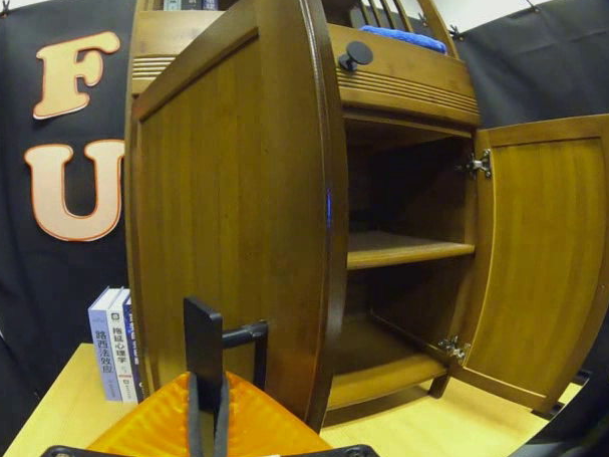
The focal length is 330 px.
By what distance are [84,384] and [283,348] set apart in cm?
68.1

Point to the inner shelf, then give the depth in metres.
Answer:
(408, 250), 0.500 metres

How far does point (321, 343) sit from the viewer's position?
10.9 centimetres

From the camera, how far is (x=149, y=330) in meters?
0.300

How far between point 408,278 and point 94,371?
78.1cm

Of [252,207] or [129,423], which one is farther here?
[252,207]

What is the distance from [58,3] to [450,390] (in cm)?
170.8

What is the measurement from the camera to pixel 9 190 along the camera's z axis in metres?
0.618

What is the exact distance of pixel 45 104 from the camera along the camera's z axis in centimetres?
62.3

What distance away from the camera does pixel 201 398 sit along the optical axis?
0.110m

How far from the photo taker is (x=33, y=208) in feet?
2.163

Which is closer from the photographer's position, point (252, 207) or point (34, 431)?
point (252, 207)

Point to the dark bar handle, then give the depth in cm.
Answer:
(261, 355), 13.3 cm

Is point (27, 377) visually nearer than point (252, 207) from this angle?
No

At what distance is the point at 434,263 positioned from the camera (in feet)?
2.051

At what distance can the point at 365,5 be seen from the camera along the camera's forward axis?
711 millimetres

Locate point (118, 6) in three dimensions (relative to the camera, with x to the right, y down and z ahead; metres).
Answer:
(-0.523, -0.823, 0.662)

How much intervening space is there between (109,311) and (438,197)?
0.658m

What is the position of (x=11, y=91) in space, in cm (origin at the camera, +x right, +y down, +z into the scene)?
(-82.9, -47.6, 56.5)
